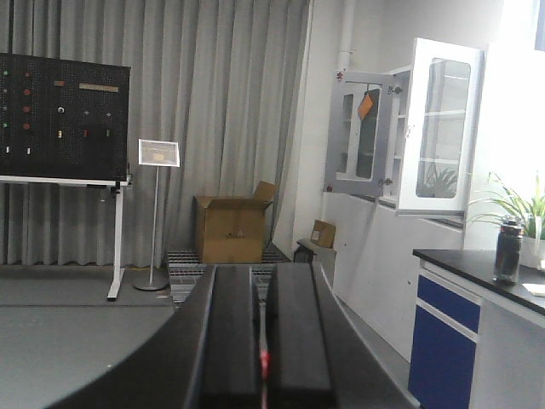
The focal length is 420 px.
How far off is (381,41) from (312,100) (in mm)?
803

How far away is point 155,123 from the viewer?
354.9 centimetres

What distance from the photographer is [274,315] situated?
0.09 meters

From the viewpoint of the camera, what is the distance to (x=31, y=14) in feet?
10.80

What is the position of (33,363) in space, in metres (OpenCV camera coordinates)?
(-1.123, 0.873, 2.089)

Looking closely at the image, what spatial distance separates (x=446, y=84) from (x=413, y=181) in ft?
1.57

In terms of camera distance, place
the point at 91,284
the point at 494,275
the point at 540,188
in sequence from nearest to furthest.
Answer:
1. the point at 494,275
2. the point at 540,188
3. the point at 91,284

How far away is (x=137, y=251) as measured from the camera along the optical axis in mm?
3643

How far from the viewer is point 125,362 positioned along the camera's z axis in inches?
2.77

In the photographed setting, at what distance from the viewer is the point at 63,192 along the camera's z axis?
11.261 ft

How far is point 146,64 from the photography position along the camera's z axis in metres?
3.50

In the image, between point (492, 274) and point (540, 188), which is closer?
point (492, 274)

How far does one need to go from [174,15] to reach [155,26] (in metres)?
0.18

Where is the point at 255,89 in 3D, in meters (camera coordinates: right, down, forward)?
(-0.055, -0.865, 3.756)

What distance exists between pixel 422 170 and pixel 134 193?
8.040 ft

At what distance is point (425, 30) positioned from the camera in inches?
125.55

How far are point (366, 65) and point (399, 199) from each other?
7.347 feet

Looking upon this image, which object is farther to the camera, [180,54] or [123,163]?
[180,54]

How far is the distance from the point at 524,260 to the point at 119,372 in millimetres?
2102

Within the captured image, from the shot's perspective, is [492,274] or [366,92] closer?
[492,274]

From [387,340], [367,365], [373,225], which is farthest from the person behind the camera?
[373,225]

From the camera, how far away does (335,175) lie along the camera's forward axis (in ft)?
9.17

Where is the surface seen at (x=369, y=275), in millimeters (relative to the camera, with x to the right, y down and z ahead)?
(747, 626, 2947)
